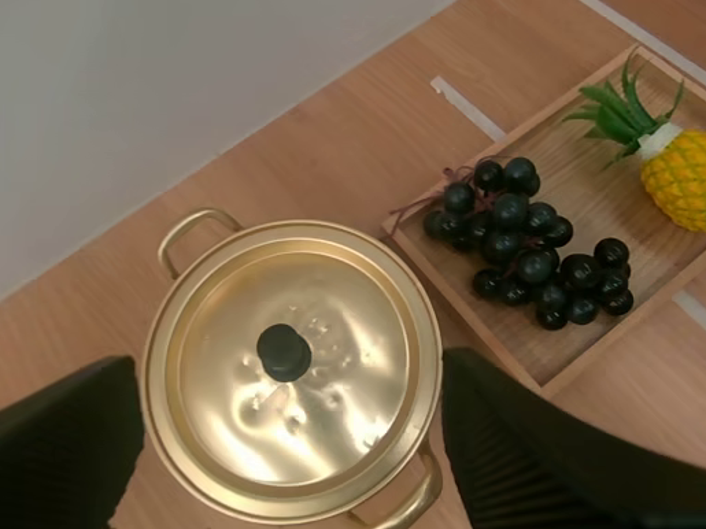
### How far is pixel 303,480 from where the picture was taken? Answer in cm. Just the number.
28.0

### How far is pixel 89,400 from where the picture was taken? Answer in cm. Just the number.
9.9

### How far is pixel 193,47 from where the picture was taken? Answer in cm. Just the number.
35.8

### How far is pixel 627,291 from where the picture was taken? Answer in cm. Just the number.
33.1

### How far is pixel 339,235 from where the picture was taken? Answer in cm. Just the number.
32.5

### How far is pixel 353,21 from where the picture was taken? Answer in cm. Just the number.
43.3

